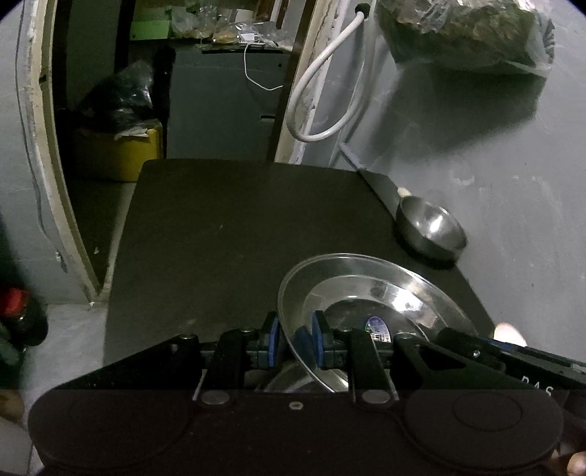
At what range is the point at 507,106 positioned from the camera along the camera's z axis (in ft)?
0.88

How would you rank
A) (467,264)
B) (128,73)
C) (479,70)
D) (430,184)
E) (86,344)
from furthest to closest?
(128,73), (86,344), (430,184), (467,264), (479,70)

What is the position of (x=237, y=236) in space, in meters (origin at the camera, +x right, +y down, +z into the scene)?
(-0.070, -0.019, 0.322)

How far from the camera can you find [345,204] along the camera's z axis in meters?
0.43

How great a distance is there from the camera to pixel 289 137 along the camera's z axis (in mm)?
736

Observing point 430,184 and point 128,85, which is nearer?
point 430,184

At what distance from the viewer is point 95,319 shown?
2.844 ft

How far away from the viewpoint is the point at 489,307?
338 millimetres

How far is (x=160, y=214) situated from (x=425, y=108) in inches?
19.20

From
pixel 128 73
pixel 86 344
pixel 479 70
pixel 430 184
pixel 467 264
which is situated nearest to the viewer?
pixel 479 70

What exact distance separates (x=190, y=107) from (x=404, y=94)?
0.77m

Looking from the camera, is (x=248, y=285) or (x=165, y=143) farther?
(x=165, y=143)

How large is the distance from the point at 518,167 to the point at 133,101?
1.64 meters

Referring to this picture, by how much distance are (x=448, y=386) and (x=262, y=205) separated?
34.6 centimetres

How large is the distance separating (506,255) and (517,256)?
0.02 meters

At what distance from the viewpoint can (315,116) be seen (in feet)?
2.21

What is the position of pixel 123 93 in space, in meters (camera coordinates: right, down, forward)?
(-0.959, -0.881, 1.106)

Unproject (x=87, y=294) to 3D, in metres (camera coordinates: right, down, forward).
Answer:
(-0.852, 0.172, 0.869)

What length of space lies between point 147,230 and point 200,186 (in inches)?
4.53

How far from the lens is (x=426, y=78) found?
406 millimetres

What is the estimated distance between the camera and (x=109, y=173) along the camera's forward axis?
52.54 inches

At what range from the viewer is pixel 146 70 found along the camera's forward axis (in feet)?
3.81

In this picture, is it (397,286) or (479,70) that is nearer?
(397,286)
